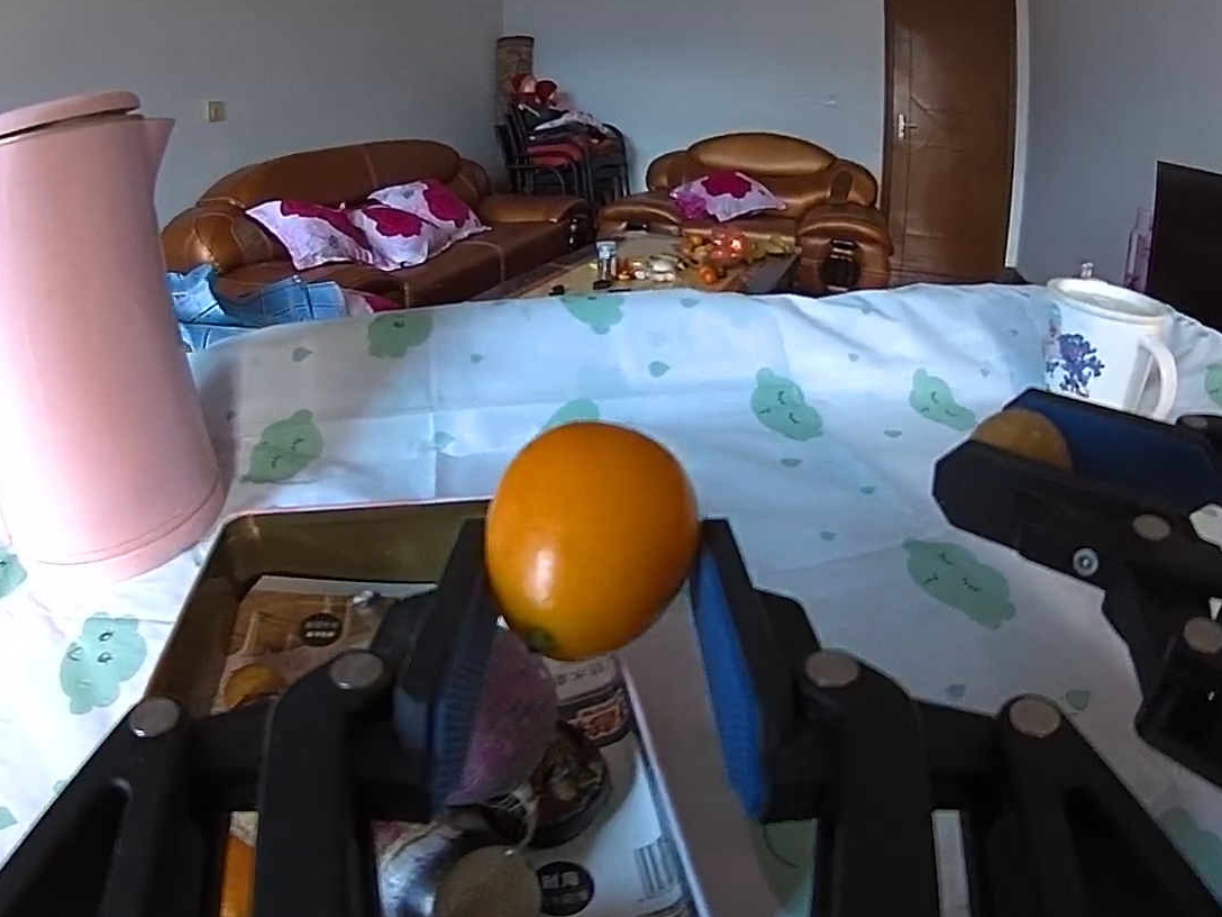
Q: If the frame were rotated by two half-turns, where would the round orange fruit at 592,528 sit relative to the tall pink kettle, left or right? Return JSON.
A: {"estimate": "right"}
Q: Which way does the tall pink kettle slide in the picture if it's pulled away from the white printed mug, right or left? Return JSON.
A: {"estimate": "left"}
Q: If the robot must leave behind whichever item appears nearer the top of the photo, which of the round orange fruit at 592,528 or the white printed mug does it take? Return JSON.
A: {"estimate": "the round orange fruit"}
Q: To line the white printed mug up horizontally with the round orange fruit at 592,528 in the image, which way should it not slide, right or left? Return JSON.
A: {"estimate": "right"}
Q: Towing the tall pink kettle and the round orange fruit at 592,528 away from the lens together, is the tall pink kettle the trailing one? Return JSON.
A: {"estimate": "no"}
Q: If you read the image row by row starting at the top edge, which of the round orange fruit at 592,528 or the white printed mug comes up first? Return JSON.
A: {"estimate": "the white printed mug"}
